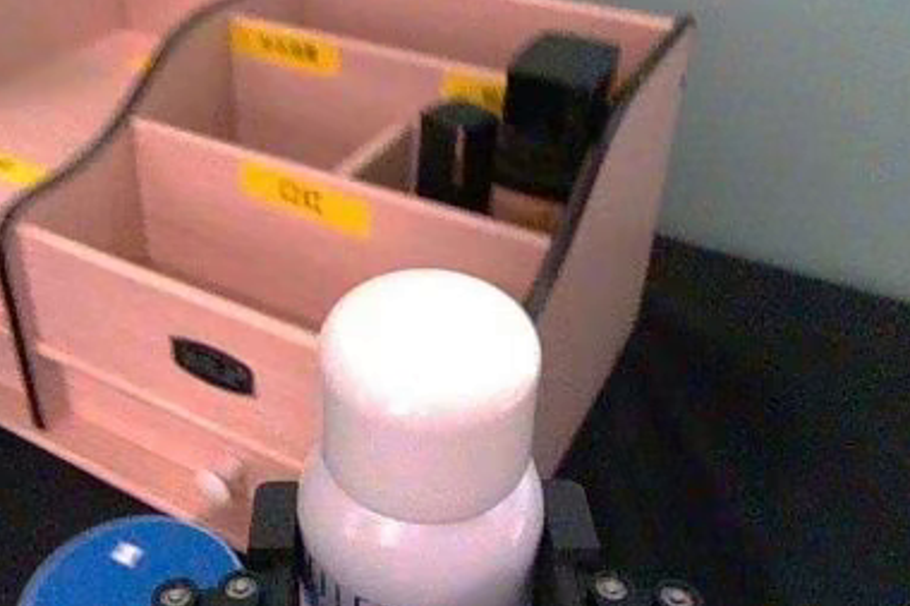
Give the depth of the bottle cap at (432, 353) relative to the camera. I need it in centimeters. 13.4 centimetres.
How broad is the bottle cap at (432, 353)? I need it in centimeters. 3.0 centimetres.
